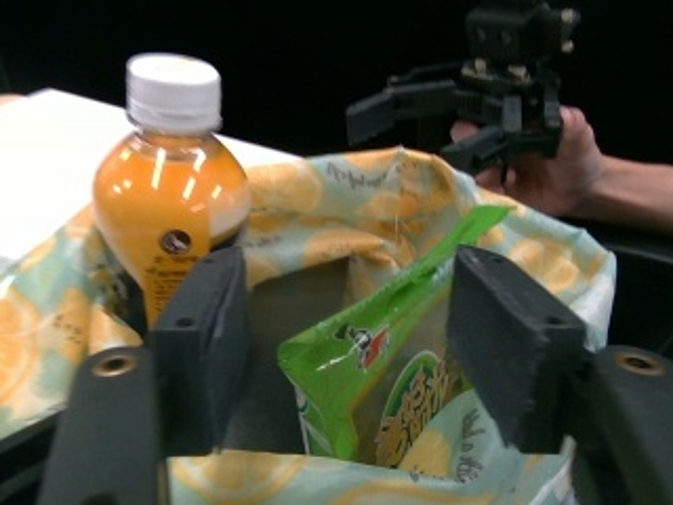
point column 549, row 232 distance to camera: 23.8 centimetres
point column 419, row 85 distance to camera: 32.4 centimetres
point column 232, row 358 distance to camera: 8.6 centimetres
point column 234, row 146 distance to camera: 51.9 centimetres
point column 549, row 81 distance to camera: 29.6 centimetres
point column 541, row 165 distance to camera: 34.7 centimetres
